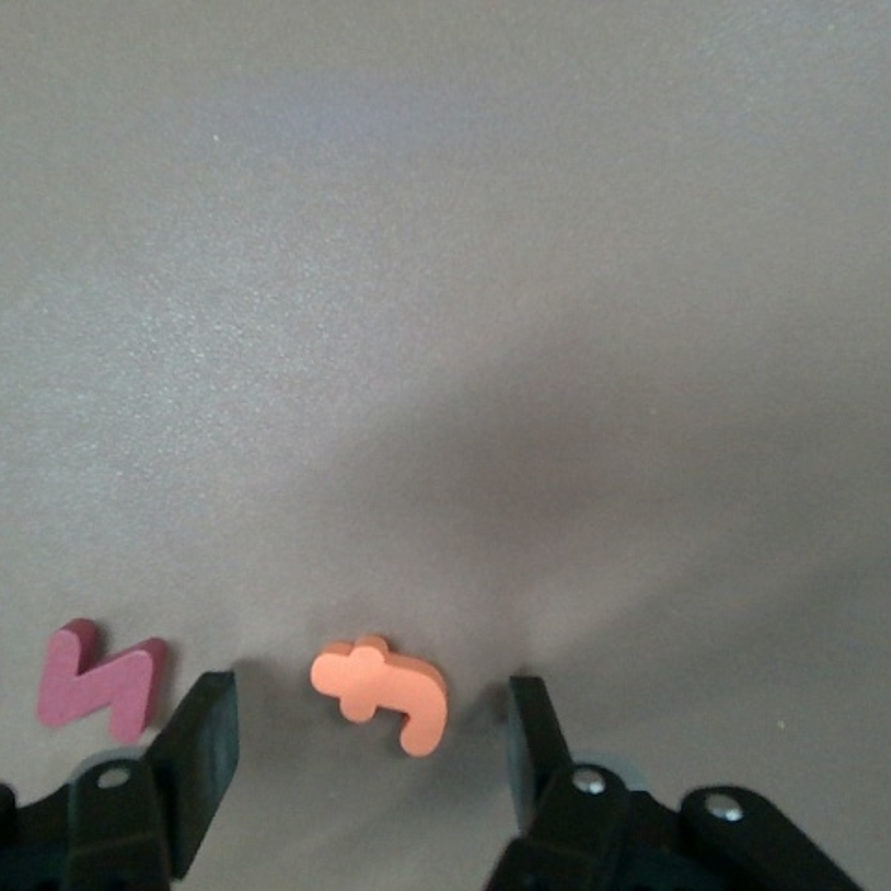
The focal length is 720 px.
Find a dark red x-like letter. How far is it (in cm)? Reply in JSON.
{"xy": [101, 674], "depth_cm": 15.5}
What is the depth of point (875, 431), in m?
0.151
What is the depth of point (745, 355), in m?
0.152
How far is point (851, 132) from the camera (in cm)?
14.8
